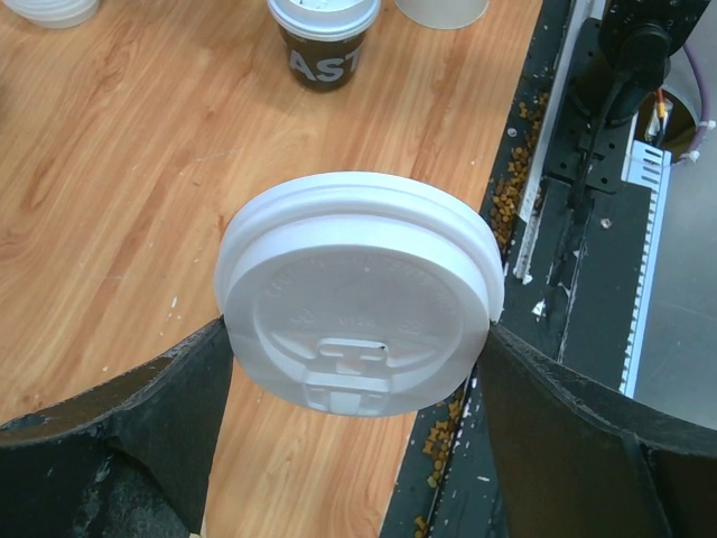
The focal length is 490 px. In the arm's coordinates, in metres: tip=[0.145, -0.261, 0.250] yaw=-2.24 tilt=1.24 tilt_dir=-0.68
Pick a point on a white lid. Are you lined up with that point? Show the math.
White lid: pixel (360, 269)
Spot straight below the gripper: (357, 330)
Gap right in the picture ≈ -0.001 m
Gap up in the picture ≈ 0.007 m
Picture right, in the arm's axes = (cos(yaw), sin(yaw)) = (cos(-2.24), sin(-2.24)) = (-0.620, -0.784)
Picture up, in the arm's axes = (-sin(yaw), cos(yaw)) = (0.784, -0.620)
Move = gap right * picture right + gap up * picture up = -0.001 * (-0.620, -0.784) + 0.007 * (0.784, -0.620) = (0.006, -0.004) m
Goal = tip + move = (0.145, -0.261) + (0.006, -0.004) = (0.151, -0.265) m
Length of the move = sqrt(0.006^2 + (-0.004)^2) = 0.007 m
Lined up (within 0.02 m)? 0.007 < 0.02, so yes
